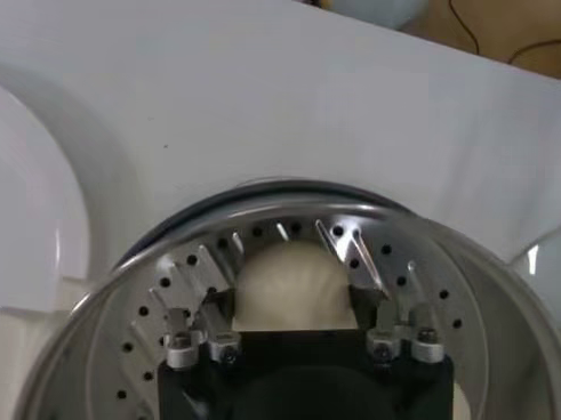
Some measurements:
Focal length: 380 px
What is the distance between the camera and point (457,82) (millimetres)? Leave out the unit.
378
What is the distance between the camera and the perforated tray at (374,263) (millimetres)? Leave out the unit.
254
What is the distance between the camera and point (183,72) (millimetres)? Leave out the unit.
359
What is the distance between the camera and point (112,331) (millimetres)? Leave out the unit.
241
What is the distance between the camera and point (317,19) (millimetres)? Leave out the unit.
358
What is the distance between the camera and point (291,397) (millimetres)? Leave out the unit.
120
